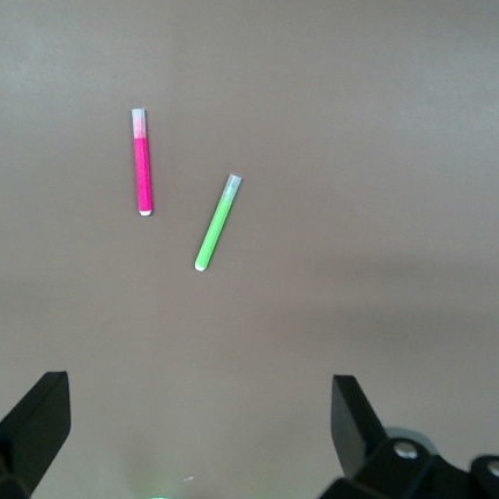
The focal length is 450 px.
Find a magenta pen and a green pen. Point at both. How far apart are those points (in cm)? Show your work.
Magenta pen: pixel (142, 162), depth ~ 56.0 cm
Green pen: pixel (218, 224), depth ~ 57.6 cm
Offset in the image plane ~ 12.3 cm
Depth offset = 57.6 - 56.0 = 1.6 cm
Total distance = sqrt(offset in the image plane**2 + depth offset**2) = sqrt(12.3**2 + 1.6**2) = 12.4 cm
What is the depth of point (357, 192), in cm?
58.1
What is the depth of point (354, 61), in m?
0.553
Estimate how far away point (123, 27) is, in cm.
53.9
